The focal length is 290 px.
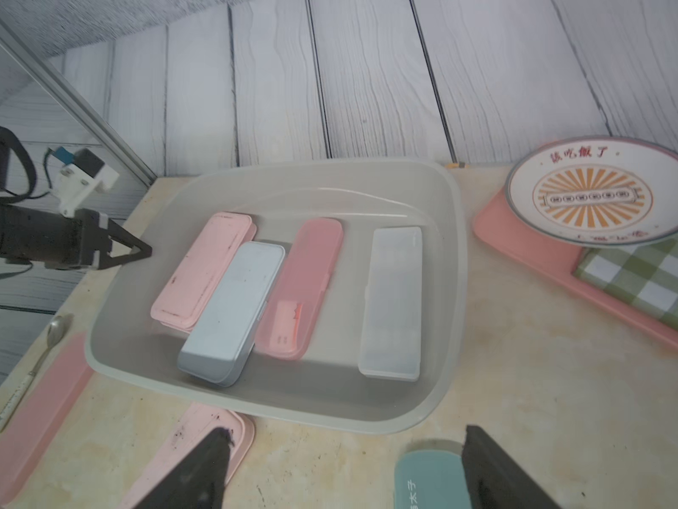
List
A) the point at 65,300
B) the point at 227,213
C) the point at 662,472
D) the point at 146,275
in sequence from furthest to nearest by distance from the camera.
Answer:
1. the point at 65,300
2. the point at 227,213
3. the point at 146,275
4. the point at 662,472

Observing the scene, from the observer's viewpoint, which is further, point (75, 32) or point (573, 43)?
point (75, 32)

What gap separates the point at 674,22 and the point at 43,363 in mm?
965

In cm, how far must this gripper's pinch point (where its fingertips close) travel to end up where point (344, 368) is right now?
24.9

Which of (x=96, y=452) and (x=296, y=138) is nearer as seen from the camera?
(x=96, y=452)

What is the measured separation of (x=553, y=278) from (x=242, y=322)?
0.39 meters

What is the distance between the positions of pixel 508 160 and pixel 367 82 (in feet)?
0.84

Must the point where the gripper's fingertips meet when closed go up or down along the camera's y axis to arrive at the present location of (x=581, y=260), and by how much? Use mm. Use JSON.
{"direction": "up", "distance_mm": 48}

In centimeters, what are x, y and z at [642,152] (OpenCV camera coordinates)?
(39.6, -12.3, 36.4)

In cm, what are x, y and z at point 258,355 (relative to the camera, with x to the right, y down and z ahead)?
(-10.4, 12.2, 36.7)

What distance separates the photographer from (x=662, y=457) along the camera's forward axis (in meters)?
0.23

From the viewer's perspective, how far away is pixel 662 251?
0.995 ft

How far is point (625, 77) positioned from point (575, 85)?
50 mm

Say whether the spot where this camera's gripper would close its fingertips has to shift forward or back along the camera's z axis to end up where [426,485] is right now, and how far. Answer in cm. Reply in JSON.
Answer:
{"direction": "forward", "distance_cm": 15.6}

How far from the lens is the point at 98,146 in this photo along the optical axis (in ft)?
2.13

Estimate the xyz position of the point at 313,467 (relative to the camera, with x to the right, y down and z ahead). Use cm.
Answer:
(-2.7, 21.0, 29.2)

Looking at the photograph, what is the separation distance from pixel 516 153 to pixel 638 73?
0.481 feet

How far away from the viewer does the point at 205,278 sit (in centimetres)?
42.9

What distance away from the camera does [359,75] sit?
1.425 feet

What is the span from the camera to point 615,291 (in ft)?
0.97

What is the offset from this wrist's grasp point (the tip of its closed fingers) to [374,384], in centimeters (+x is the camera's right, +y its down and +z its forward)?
(3.7, 8.3, 22.2)

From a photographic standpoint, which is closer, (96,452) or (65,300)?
(96,452)

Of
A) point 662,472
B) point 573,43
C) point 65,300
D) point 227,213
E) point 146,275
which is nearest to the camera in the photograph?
point 662,472

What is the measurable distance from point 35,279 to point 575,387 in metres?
0.88

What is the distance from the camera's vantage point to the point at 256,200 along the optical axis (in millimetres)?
492

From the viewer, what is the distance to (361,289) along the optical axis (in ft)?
1.23

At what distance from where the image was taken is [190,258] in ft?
1.50
